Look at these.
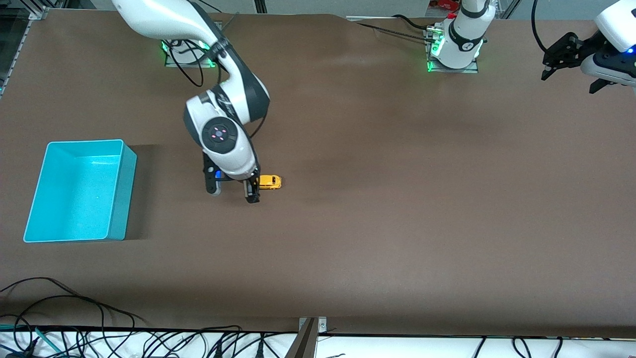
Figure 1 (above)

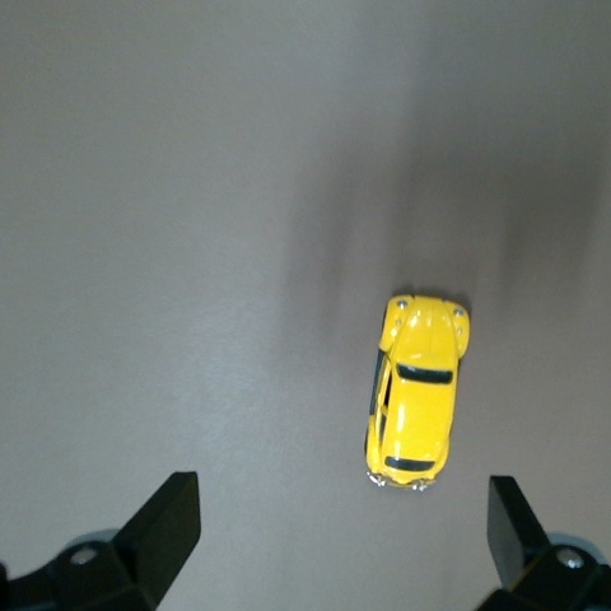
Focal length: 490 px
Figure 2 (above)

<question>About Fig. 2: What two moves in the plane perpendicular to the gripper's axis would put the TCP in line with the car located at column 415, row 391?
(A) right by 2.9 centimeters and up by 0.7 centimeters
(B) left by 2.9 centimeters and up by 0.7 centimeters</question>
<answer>A</answer>
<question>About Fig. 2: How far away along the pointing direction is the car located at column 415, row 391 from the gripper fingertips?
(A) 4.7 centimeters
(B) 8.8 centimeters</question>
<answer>B</answer>
